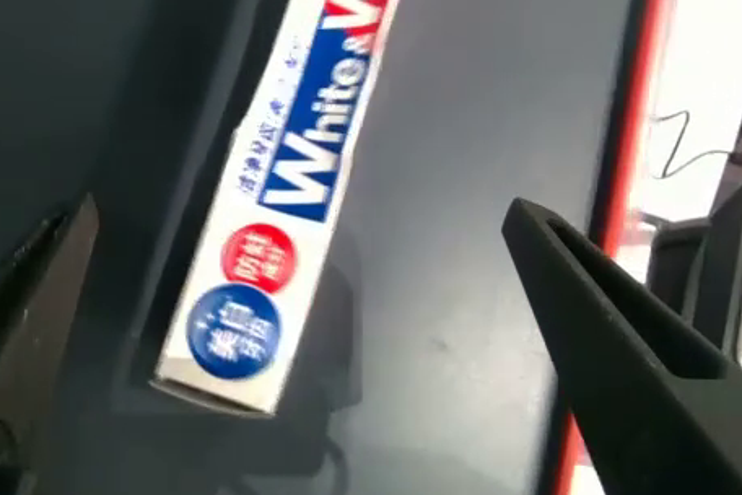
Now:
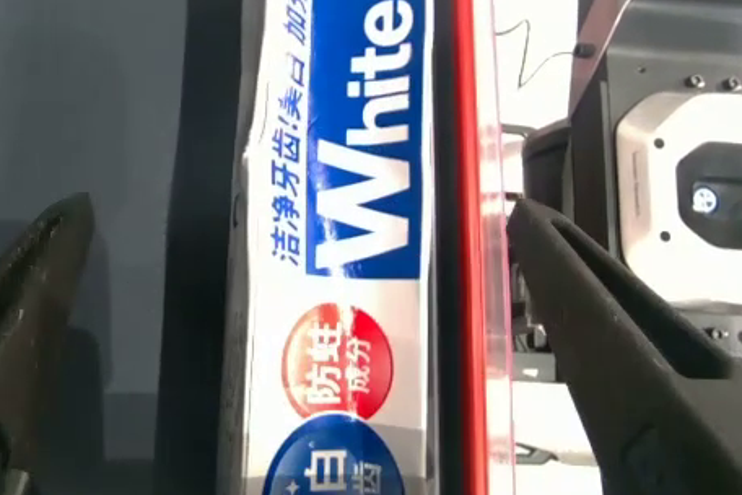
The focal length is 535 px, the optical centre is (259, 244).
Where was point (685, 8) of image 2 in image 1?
out of view
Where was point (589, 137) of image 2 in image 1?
[727, 240]
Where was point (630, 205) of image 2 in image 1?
out of view
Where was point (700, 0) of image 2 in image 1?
out of view
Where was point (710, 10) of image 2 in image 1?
out of view
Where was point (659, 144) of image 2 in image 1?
out of view
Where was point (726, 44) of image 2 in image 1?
out of view
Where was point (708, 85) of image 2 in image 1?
out of view
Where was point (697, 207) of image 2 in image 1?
out of view
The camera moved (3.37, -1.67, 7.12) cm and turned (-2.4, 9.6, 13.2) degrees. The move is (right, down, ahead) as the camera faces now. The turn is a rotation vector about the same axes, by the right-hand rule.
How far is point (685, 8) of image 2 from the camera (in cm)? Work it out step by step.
Match in image 1: out of view, so can't triangulate
Depth ≈ 36.4 cm
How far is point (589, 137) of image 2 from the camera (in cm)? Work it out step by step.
Match in image 1: (727, 240)
Lens distortion: small
Corrected for the turn = (727, 240) rotated by (2.4, -9.6, -13.2) degrees = (577, 134)
Disparity in x = 577 − 589 = -12 px
Pixels from centre = 577 − 259 = 318 px
Depth = (focal length × move right − pixels from centre × move ahead) / disparity = (535 × 3.37 − 318 × 7.12) / (-12) = (1802.95 − 2264.16) / (-12) = -461.21 / (-12) = 38.4 cm
